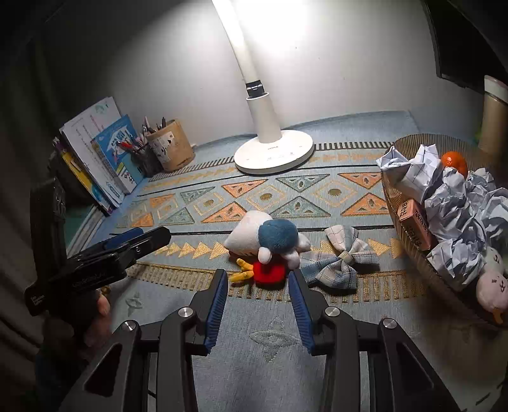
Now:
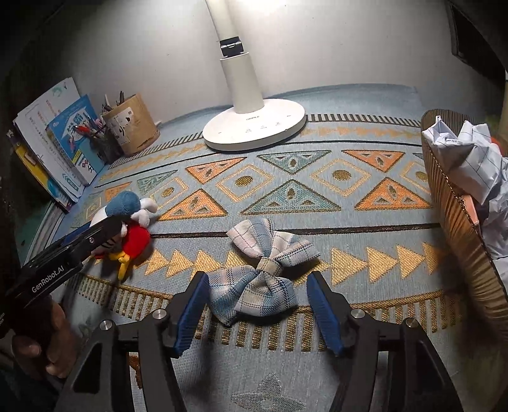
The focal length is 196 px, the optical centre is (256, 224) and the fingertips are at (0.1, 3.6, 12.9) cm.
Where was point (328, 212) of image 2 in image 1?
[321, 218]
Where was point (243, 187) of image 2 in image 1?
[265, 201]
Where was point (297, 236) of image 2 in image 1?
[299, 233]
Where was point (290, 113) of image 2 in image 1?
[301, 144]
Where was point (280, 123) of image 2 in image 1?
[293, 153]
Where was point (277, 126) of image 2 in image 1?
[291, 155]
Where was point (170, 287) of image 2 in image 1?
[212, 265]
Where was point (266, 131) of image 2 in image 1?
[283, 159]
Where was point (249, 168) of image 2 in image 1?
[269, 188]
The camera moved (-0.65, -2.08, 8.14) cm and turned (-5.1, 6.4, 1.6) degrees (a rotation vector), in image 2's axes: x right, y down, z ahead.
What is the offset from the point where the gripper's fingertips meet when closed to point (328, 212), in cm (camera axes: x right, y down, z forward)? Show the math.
Match in image 1: (321, 218)
Lens distortion: small
Without the rotation = (321, 218) rotated by (5.1, -6.4, -1.6) degrees = (297, 199)
Shift in x = 297 - 328 = -31 px
Pixels from centre = 297 - 256 = 41 px
Depth = (focal length * move right - pixels from centre * move ahead) / shift = (196 * (-0.65) - 41 * 8.14) / (-31) = (-127.4 - 333.74) / (-31) = -461.14 / (-31) = 14.9 cm
Right of the camera ≈ 5.7 cm
Down from the camera ≈ -1.0 cm
Offset = (right, down, depth) - fingertips = (5.7, -1.0, 14.9) - (0.1, 3.6, 12.9) = (5.6, -4.6, 2.0) cm
Would the fingertips close on that exact spot? no
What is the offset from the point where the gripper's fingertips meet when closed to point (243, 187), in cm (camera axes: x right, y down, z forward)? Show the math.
Match in image 1: (265, 201)
Lens distortion: small
Without the rotation = (265, 201) rotated by (5.1, -6.4, -1.6) degrees = (242, 183)
Shift in y = 183 - 187 = -4 px, too small to triangulate
Depth ≈ 19.4 cm
Right of the camera = (x - centre x) * depth / focal length = (243 - 256) * 19.4 / 196 = -1.3 cm
Down from the camera = (y - centre y) * depth / focal length = (187 - 224) * 19.4 / 196 = -3.7 cm
Offset = (right, down, depth) - fingertips = (-1.3, -3.7, 19.4) - (0.1, 3.6, 12.9) = (-1.4, -7.3, 6.5) cm
Would the fingertips close on that exact spot? no
